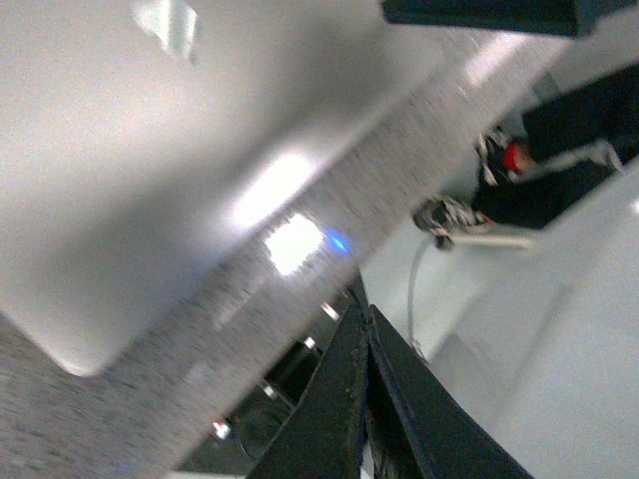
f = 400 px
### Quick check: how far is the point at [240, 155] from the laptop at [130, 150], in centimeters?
5.8 cm

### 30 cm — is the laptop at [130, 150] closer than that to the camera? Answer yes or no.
Yes

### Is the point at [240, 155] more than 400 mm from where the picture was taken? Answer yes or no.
No

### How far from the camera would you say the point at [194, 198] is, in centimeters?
21.8 cm

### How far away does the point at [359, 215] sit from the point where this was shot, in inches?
10.3 in

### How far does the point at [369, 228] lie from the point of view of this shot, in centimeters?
26.4 cm

